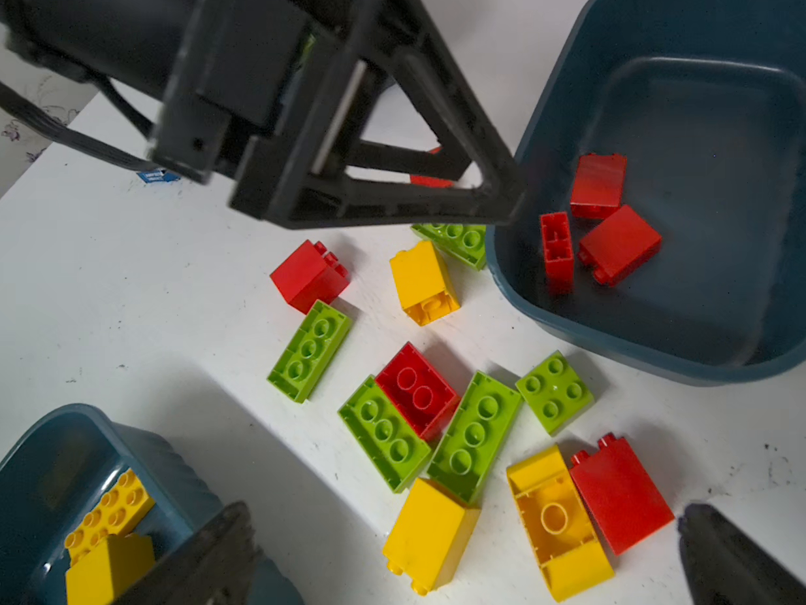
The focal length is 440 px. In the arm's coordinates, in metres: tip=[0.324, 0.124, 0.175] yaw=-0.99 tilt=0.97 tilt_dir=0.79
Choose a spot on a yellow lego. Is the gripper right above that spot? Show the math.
Yellow lego: pixel (574, 565)
Spot straight below the gripper: (543, 518)
Gap right in the picture ≈ 0.013 m
Gap up in the picture ≈ -0.018 m
Picture right, in the arm's axes = (cos(yaw), sin(yaw)) = (cos(-0.99), sin(-0.99)) = (0.549, -0.836)
Picture up, in the arm's axes = (-sin(yaw), cos(yaw)) = (0.836, 0.549)
Move = gap right × picture right + gap up × picture up = 0.013 × (0.549, -0.836) + (-0.018) × (0.836, 0.549) = (-0.008, -0.021) m
Goal = tip + move = (0.324, 0.124) + (-0.008, -0.021) = (0.316, 0.103) m
Length of the move = √((-0.008)² + (-0.021)²) = 0.022 m
Lined up (within 0.02 m)? 0.022 ≥ 0.02, so no
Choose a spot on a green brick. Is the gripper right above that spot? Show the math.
Green brick: pixel (304, 361)
Spot straight below the gripper: (543, 518)
Gap right in the picture ≈ -0.164 m
Gap up in the picture ≈ 0.095 m
Picture right, in the arm's axes = (cos(yaw), sin(yaw)) = (cos(-0.99), sin(-0.99)) = (0.549, -0.836)
Picture up, in the arm's axes = (-sin(yaw), cos(yaw)) = (0.836, 0.549)
Move = gap right × picture right + gap up × picture up = -0.164 × (0.549, -0.836) + 0.095 × (0.836, 0.549) = (-0.011, 0.189) m
Goal = tip + move = (0.324, 0.124) + (-0.011, 0.189) = (0.313, 0.313) m
Length of the move = √((-0.011)² + 0.189²) = 0.189 m
Lined up (within 0.02 m)? 0.189 ≥ 0.02, so no
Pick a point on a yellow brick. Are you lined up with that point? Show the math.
Yellow brick: pixel (426, 295)
Spot straight below the gripper: (543, 518)
Gap right in the picture ≈ -0.062 m
Gap up in the picture ≈ 0.119 m
Picture right, in the arm's axes = (cos(yaw), sin(yaw)) = (cos(-0.99), sin(-0.99)) = (0.549, -0.836)
Picture up, in the arm's axes = (-sin(yaw), cos(yaw)) = (0.836, 0.549)
Move = gap right × picture right + gap up × picture up = -0.062 × (0.549, -0.836) + 0.119 × (0.836, 0.549) = (0.065, 0.117) m
Goal = tip + move = (0.324, 0.124) + (0.065, 0.117) = (0.389, 0.241) m
Length of the move = √(0.065² + 0.117²) = 0.134 m
Lined up (within 0.02 m)? 0.134 ≥ 0.02, so no
